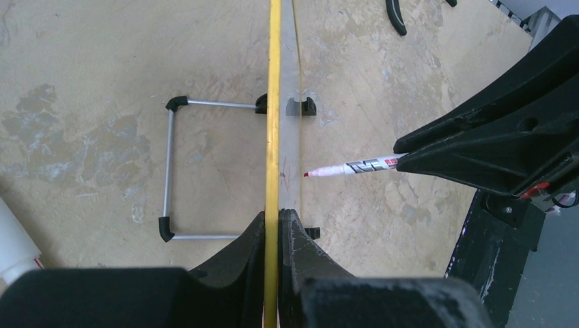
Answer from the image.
[INFO] the marker near (382,163) lateral offset from jaws: Right: 7.4 centimeters.
[INFO] tool tip to the marker near (382,163) along axis: 6.6 centimeters.
